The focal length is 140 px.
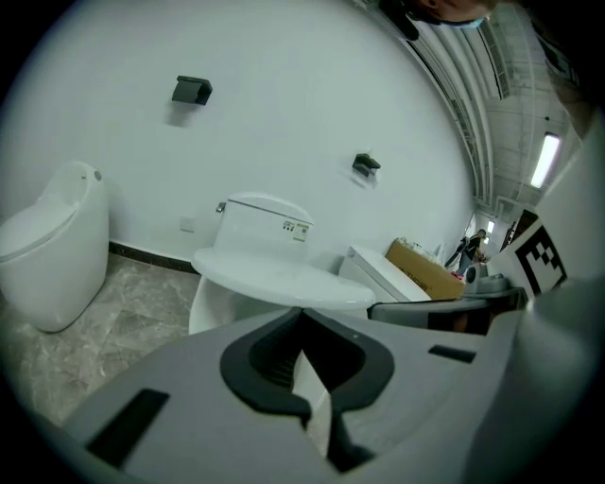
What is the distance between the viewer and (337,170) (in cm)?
88.8

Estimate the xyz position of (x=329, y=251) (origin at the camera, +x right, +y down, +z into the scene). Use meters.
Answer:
(0.230, 0.106, 1.145)

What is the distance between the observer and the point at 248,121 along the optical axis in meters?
0.614

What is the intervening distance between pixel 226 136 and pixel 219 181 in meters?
0.251

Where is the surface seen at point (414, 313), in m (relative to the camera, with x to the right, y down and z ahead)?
(0.077, 0.051, 0.075)

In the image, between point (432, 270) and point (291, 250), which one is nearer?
point (291, 250)

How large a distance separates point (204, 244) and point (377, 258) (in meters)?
1.226

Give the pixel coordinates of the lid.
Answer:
[283,279]

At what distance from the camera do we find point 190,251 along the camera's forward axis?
784 mm

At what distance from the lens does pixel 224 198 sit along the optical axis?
74.2cm

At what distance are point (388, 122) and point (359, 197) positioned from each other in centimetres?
67.5

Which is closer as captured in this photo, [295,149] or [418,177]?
[295,149]

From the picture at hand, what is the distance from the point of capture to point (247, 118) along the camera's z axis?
605mm

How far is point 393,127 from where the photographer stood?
0.868 meters

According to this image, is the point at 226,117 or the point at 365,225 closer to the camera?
the point at 226,117

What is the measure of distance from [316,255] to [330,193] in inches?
19.14

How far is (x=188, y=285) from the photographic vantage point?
0.735 m

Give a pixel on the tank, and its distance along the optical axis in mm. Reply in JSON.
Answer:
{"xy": [265, 222], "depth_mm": 552}

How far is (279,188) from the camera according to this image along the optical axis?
823mm
